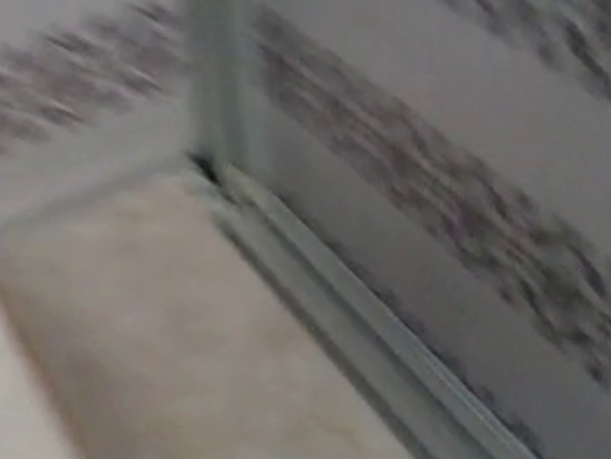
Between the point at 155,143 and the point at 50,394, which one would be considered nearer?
the point at 50,394

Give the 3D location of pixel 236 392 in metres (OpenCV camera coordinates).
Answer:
(-0.036, 0.085, 0.474)

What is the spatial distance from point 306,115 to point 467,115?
16.1 cm

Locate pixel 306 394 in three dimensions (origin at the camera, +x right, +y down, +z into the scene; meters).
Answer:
(0.000, 0.085, 0.471)

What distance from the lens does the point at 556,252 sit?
408mm

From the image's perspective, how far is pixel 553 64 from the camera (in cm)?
36.6

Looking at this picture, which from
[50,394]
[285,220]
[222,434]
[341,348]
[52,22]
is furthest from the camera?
[285,220]

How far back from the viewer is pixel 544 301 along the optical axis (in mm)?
428

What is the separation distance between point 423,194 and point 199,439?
0.556ft

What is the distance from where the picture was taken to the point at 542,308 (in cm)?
43.2

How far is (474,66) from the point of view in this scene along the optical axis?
40.9 centimetres

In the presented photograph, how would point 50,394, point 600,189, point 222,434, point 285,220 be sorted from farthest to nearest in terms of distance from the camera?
point 285,220, point 222,434, point 50,394, point 600,189

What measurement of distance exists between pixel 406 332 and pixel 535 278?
11.4 cm

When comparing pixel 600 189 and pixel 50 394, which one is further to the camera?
pixel 50 394

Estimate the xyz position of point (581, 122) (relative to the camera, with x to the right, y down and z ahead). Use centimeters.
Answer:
(10.2, -3.9, 36.5)

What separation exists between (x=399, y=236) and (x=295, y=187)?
0.398 feet

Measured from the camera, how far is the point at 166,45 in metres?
0.612

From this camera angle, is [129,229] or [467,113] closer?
[467,113]

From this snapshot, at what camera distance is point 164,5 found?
1.950 ft

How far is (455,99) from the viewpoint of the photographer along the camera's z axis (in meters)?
0.430

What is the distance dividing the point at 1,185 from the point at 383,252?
25.7cm

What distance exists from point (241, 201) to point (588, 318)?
285 millimetres

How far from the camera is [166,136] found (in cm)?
65.2
